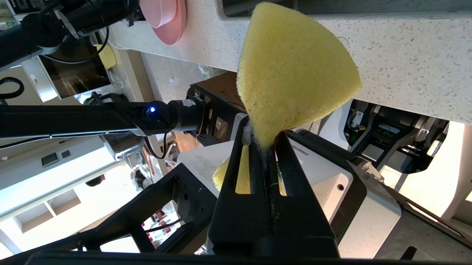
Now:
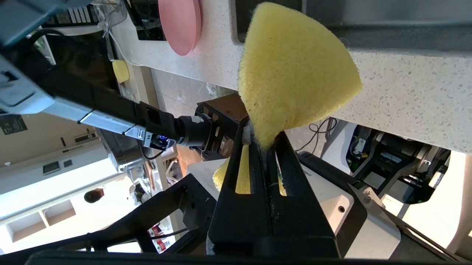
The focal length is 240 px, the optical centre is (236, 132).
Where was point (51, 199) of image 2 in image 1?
[54, 190]
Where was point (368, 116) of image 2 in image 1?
[367, 90]
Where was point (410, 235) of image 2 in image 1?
[410, 210]
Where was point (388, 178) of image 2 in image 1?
[386, 149]
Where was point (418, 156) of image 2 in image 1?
[416, 125]
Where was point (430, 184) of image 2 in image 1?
[428, 152]
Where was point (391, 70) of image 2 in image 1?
[391, 38]
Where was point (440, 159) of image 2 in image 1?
[438, 127]
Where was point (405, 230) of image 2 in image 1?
[405, 206]
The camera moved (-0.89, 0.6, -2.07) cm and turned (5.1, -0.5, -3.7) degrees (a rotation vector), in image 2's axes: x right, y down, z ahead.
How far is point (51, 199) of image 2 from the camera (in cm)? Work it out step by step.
Match in image 1: (54, 190)
Lens distortion: small
Corrected for the turn = (54, 190) rotated by (-5.1, 0.5, 3.7) degrees = (49, 201)
Shift in x = 49 - 51 = -2 px, too small to triangulate
Depth by eye: about 292.2 cm
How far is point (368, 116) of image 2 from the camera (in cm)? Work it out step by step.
Match in image 1: (367, 90)
Lens distortion: small
Corrected for the turn = (367, 90) rotated by (-5.1, 0.5, 3.7) degrees = (370, 120)
Shift in y = 120 - 116 = 4 px, too small to triangulate
Depth by eye: about 32.3 cm
